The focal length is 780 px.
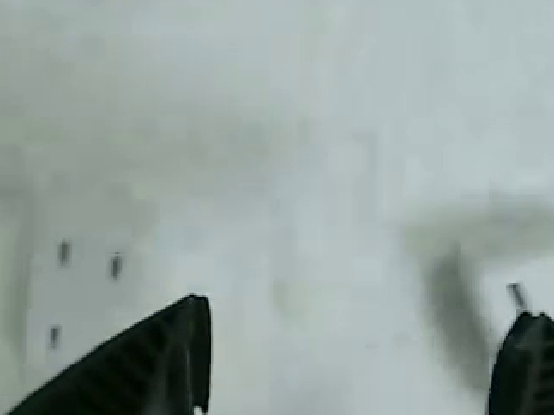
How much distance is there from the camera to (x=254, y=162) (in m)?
0.18

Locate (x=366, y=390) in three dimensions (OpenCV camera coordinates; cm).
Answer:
(2.3, 4.7, 20.1)

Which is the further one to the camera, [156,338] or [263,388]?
[263,388]

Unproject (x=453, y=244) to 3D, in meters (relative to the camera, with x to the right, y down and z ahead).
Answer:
(0.042, 0.009, 0.187)

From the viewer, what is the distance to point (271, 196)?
0.612 feet

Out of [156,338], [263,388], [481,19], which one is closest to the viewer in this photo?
[156,338]

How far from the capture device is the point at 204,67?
17.9 cm

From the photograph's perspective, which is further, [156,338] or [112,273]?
[112,273]

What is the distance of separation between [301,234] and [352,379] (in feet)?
0.14

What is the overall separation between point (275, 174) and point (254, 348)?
1.85 inches

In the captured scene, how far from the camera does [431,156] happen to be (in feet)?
0.59

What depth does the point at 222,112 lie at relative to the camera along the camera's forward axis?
0.18 m

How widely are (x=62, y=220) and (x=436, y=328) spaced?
0.10 metres

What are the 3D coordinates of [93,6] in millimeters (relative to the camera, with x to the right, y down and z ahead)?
(-42, -46, 177)

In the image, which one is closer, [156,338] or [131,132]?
[156,338]

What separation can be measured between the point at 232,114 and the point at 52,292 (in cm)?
6.8

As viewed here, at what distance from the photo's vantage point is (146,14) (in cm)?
17.7

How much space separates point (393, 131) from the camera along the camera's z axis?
0.18 meters

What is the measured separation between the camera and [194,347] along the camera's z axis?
0.413 feet

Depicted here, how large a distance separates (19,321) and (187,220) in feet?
0.19

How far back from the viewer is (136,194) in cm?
19.0

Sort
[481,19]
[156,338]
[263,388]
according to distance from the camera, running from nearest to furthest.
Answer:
[156,338] < [481,19] < [263,388]

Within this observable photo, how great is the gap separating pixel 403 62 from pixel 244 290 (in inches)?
2.64
